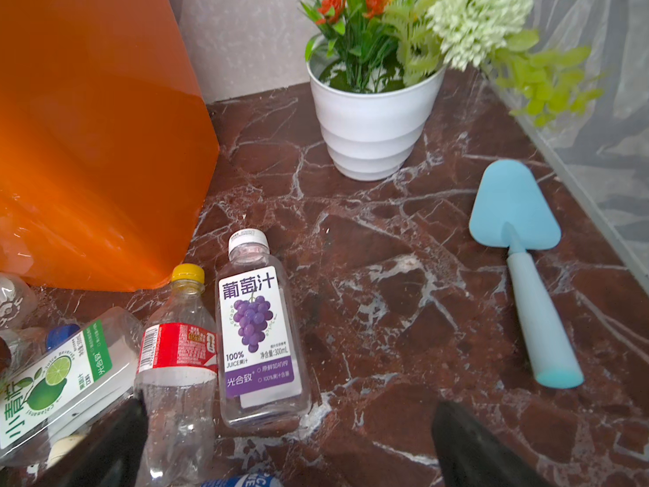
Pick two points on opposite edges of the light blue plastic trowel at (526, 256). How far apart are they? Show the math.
True size ≈ 19.0 cm
Opposite edges: (487, 167), (582, 382)
Apparent size = √((582 − 487)² + (382 − 167)²) = 235 px
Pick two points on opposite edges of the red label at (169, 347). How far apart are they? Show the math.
True size ≈ 5.6 cm
Opposite edges: (141, 347), (215, 348)
Apparent size = √((215 − 141)² + (348 − 347)²) = 74 px
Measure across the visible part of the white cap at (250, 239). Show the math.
True size ≈ 3.6 cm
Opposite edges: (229, 241), (266, 238)
Apparent size = √((266 − 229)² + (241 − 238)²) = 37 px
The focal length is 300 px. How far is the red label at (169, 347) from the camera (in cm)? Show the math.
Distance from the camera = focal length × true size / apparent size = 300 × 5.6 / 74 = 22.7 cm
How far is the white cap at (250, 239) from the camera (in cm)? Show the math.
Distance from the camera = focal length × true size / apparent size = 300 × 3.6 / 37 = 29.2 cm
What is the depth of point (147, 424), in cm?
9.7
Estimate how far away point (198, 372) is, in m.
0.23
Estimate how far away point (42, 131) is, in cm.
17.9
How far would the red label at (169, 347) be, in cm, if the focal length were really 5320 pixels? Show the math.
Distance from the camera = focal length × true size / apparent size = 5320 × 5.6 / 74 = 402.6 cm
